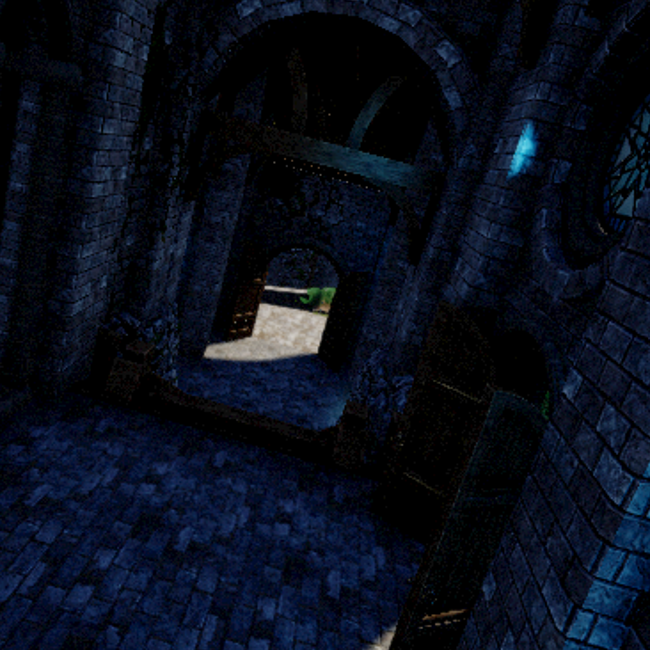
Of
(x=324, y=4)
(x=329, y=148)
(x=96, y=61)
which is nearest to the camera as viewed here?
(x=96, y=61)

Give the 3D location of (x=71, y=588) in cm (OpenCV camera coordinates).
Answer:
(-208, 214, 469)

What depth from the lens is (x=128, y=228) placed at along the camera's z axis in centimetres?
864

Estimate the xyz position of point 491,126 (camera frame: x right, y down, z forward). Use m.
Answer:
(2.50, -3.04, 8.62)

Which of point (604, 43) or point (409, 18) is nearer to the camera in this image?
point (604, 43)

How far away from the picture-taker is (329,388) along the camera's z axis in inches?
696

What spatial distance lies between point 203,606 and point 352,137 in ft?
25.1

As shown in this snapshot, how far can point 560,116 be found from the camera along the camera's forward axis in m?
5.83

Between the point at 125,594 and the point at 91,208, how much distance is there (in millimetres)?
4095

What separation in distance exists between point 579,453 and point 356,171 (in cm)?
757

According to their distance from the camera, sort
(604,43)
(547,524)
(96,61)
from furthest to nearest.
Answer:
1. (96,61)
2. (604,43)
3. (547,524)

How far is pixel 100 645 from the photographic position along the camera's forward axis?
4.32 metres

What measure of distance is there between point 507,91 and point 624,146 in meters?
3.84

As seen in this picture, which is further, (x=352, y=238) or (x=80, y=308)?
(x=352, y=238)

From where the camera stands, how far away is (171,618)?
473cm

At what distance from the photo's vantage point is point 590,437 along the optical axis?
3176 mm

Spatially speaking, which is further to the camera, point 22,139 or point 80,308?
point 80,308

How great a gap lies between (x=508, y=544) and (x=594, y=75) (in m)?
4.13

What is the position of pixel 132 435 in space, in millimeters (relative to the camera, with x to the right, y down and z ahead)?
(-2375, 1334, 6931)

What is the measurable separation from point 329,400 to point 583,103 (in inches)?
490

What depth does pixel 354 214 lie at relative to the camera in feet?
60.9

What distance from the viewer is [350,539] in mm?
6348

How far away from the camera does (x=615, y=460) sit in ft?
9.53
